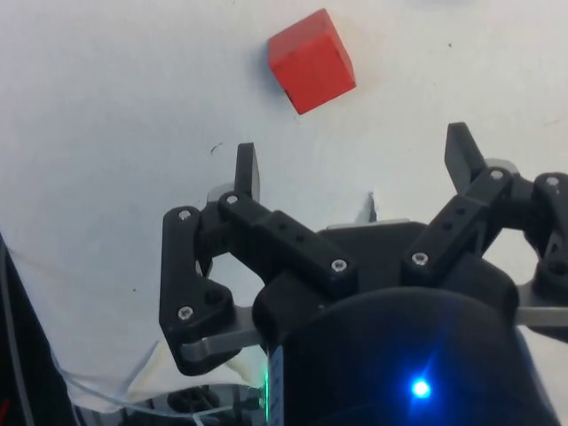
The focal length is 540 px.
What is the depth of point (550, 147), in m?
0.494
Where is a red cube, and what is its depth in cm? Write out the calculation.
Pixel: (311, 60)
Endpoints: (291, 25), (328, 100)
Apparent size = √((328 - 291)² + (100 - 25)²) = 84 px
Physical size ≈ 6.5 cm
Distance = focal length × physical size / apparent size = 540 × 6.5 / 84 = 41.8 cm
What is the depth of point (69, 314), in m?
0.636
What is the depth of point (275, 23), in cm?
42.4
